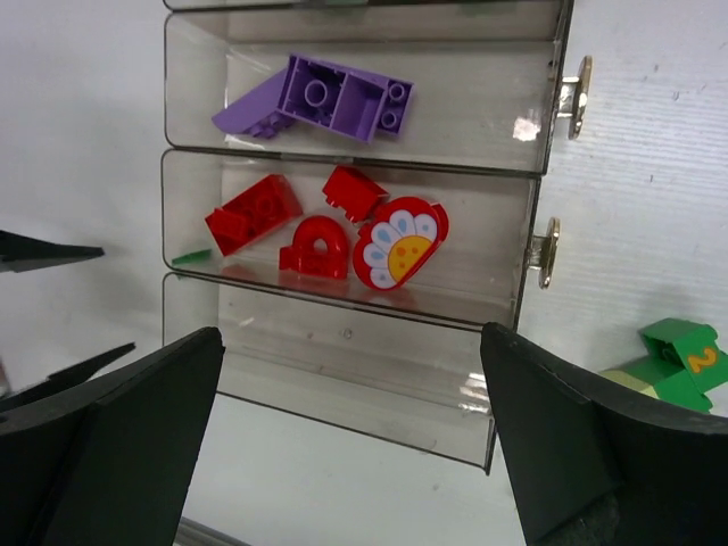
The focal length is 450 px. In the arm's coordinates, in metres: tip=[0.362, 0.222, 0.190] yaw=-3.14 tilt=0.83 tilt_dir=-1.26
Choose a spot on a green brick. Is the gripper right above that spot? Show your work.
Green brick: pixel (673, 347)
Going straight down, the gripper lands at: (436, 281)
Gap right in the picture ~ 0.131 m
Gap up in the picture ~ -0.028 m
Picture right, in the arm's axes = (cos(yaw), sin(yaw)) = (cos(-3.14), sin(-3.14)) = (-1.000, -0.002)
Picture up, in the arm's axes = (-sin(yaw), cos(yaw)) = (0.002, -1.000)
Move = gap right * picture right + gap up * picture up = 0.131 * (-1.000, -0.002) + (-0.028) * (0.002, -1.000) = (-0.131, 0.028) m
Goal = tip + move = (0.362, 0.222) + (-0.131, 0.028) = (0.231, 0.250) m
Length of the move = sqrt((-0.131)**2 + 0.028**2) = 0.134 m
Lined up (within 0.02 m)? 0.134 >= 0.02, so no
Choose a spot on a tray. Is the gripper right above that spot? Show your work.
Tray: pixel (552, 102)
Going straight down, the gripper lands at: (436, 281)
Gap right in the picture ~ 0.066 m
Gap up in the picture ~ 0.096 m
Picture right, in the arm's axes = (cos(yaw), sin(yaw)) = (cos(-3.14), sin(-3.14)) = (-1.000, -0.002)
Picture up, in the arm's axes = (-sin(yaw), cos(yaw)) = (0.002, -1.000)
Move = gap right * picture right + gap up * picture up = 0.066 * (-1.000, -0.002) + 0.096 * (0.002, -1.000) = (-0.066, -0.096) m
Goal = tip + move = (0.362, 0.222) + (-0.066, -0.096) = (0.296, 0.126) m
Length of the move = sqrt((-0.066)**2 + (-0.096)**2) = 0.116 m
Lined up (within 0.02 m)? 0.116 >= 0.02, so no
